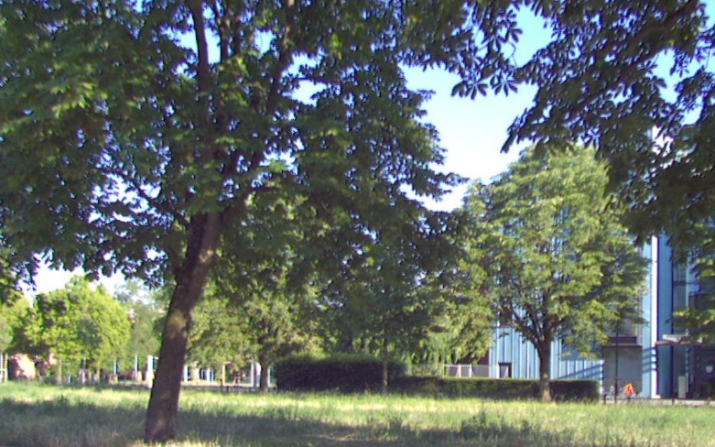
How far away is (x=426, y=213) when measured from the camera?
44.5 ft

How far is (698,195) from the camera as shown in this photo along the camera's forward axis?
12.6 m

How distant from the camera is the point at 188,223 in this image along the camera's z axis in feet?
47.1

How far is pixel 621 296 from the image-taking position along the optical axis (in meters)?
35.0

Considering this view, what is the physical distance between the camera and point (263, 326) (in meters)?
46.5

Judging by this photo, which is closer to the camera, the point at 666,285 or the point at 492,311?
the point at 492,311

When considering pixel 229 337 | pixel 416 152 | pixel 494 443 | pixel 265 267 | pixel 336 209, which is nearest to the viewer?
pixel 336 209

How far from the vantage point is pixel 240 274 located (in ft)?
54.1

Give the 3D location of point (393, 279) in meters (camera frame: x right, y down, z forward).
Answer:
(0.58, 0.90, 14.84)

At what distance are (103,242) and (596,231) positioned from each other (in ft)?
79.0

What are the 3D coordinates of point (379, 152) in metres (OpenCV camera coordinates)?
(0.29, -0.89, 12.26)

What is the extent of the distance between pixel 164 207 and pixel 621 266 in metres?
23.5

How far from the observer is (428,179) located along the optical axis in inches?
513

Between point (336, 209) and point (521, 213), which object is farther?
point (521, 213)

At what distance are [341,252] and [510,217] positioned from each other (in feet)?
91.5

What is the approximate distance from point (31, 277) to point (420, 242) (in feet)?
33.9

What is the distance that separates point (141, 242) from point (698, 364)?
4082 centimetres

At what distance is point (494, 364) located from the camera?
53507mm

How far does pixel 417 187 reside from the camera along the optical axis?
1434 cm

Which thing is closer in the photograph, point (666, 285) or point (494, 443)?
point (494, 443)

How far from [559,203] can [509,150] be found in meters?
24.9

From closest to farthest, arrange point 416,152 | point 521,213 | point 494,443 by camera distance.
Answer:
point 416,152 < point 494,443 < point 521,213

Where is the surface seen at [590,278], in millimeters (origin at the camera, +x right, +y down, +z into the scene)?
(8412, 1938, 33045)
